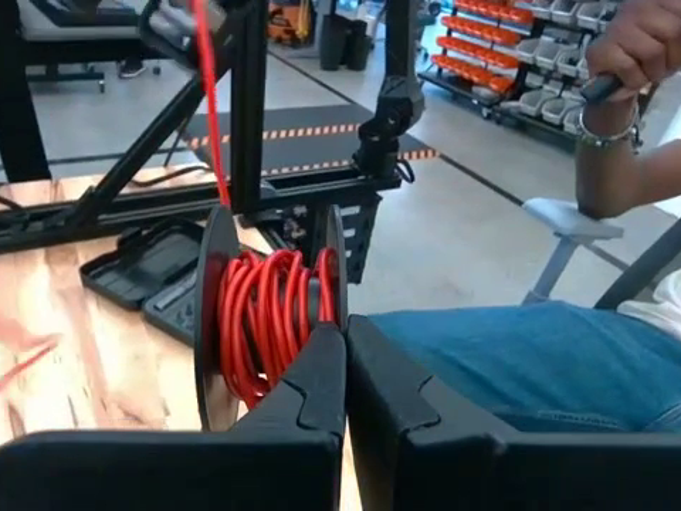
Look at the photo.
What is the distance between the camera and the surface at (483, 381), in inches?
Maybe 25.2 in.
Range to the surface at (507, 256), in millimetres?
Depth: 2190 mm.
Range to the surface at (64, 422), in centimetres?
About 36.2 cm from the camera.
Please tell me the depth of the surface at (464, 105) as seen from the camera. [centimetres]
Depth: 419.2 cm.
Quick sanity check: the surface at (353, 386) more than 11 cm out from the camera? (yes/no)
no
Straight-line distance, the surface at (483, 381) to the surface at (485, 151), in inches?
Around 115.9 in.
